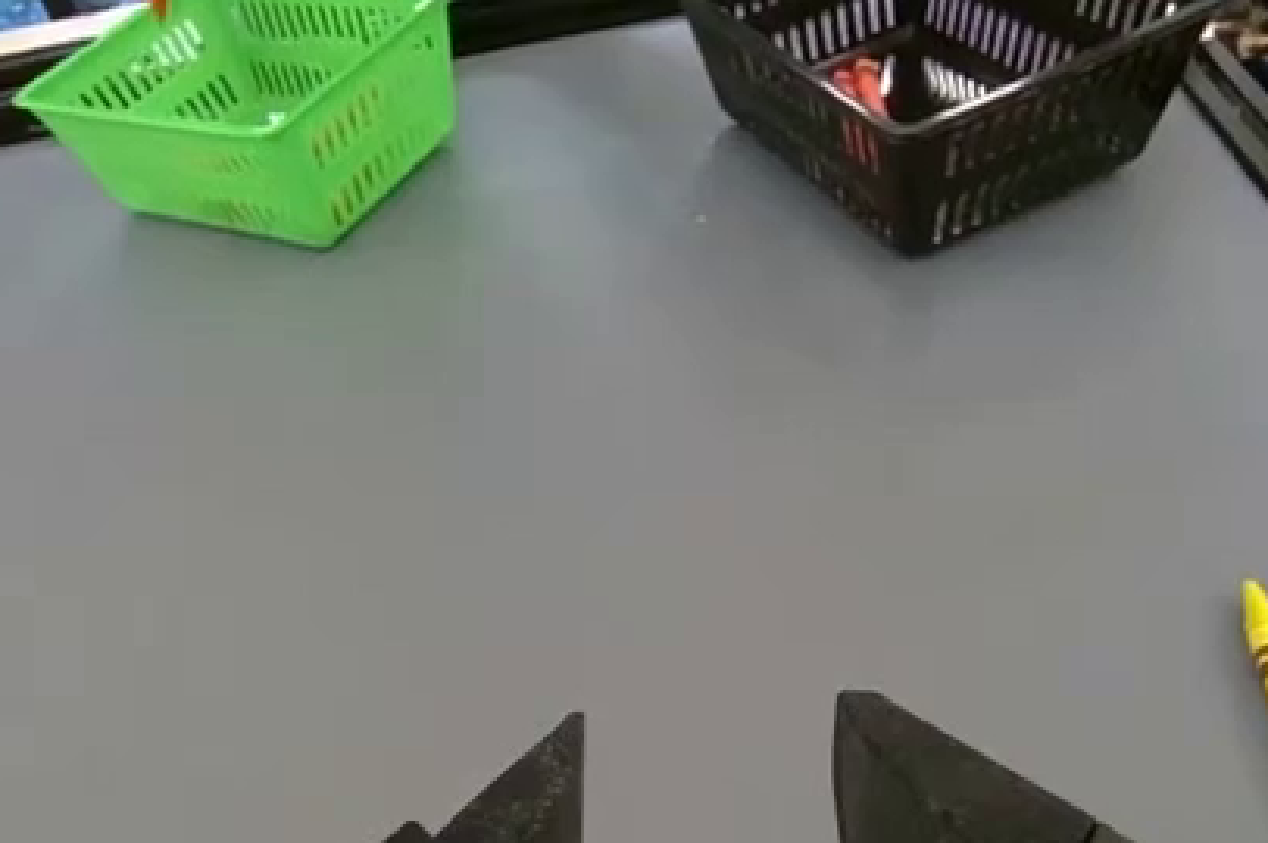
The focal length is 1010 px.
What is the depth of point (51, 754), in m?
0.253
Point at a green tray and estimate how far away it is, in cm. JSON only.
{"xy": [242, 148], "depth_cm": 35.1}
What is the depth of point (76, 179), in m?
0.472
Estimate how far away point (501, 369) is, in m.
0.319
